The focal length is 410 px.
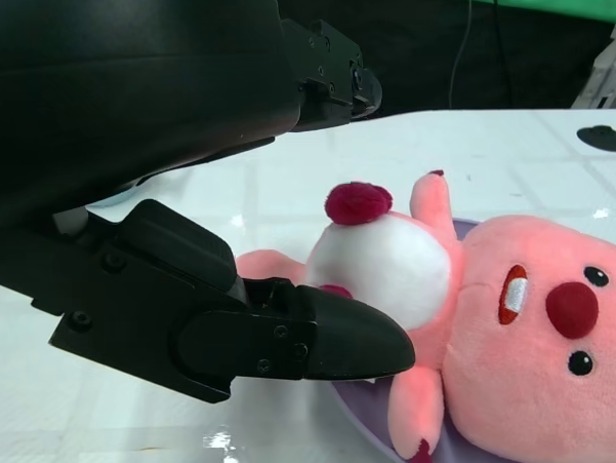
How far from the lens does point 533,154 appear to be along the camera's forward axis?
45.9 cm

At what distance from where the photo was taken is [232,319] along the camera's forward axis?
91 millimetres

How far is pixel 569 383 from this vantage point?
0.540 ft

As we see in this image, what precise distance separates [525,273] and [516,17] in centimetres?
69.2

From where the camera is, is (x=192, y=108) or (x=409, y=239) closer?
(x=192, y=108)

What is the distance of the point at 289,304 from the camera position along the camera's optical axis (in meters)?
0.104

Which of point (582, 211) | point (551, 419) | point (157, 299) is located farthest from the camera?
point (582, 211)

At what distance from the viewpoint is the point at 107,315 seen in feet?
0.263

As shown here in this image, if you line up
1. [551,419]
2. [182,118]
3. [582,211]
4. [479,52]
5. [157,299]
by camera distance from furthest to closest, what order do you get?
[479,52], [582,211], [551,419], [157,299], [182,118]

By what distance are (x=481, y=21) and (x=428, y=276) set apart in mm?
677

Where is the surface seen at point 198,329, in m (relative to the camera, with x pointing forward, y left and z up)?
(0.089, 0.024, -0.021)

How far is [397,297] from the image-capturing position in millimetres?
195

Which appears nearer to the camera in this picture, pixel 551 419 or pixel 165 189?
pixel 551 419

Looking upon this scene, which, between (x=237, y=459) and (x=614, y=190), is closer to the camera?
(x=237, y=459)

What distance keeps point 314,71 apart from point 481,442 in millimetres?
178

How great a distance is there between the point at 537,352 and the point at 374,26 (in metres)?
0.658

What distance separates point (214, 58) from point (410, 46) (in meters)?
0.740

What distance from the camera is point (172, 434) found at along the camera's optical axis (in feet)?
0.732

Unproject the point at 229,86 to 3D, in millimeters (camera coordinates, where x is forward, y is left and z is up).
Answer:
(70, 14, 25)

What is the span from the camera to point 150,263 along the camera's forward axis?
0.081 metres

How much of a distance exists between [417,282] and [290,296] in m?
0.106

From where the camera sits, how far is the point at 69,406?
0.226 meters

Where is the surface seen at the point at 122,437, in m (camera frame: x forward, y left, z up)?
(0.219, 0.101, -0.112)
